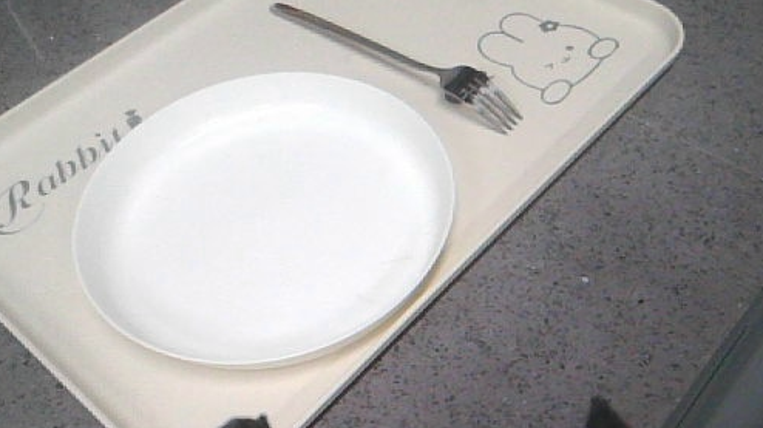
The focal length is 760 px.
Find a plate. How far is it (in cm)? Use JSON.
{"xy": [271, 214], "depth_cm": 38.6}
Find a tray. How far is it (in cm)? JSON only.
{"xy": [570, 44], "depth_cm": 44.7}
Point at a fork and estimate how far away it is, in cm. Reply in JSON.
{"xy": [467, 85], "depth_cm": 41.8}
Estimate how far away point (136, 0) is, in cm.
50.4
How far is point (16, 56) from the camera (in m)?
0.478
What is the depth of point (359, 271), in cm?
36.3
